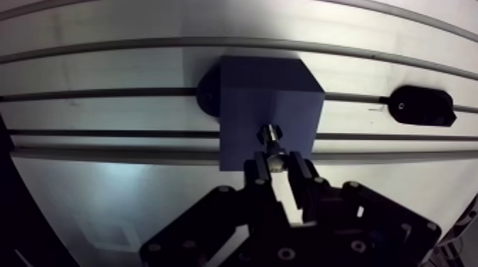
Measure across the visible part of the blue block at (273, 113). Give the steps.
Real size ≈ 7.4 cm
Opposite edges: (220, 114), (320, 113)
Apparent size = √((320 - 220)² + (114 - 113)²) = 100 px
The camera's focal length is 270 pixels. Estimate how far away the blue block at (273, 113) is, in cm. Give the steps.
Depth = focal length · real size / apparent size = 270 · 7.4 / 100 = 20.0 cm
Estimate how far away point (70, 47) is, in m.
0.23
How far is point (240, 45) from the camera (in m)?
0.23
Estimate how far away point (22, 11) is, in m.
0.20
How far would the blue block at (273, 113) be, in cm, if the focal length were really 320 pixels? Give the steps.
Depth = focal length · real size / apparent size = 320 · 7.4 / 100 = 23.7 cm
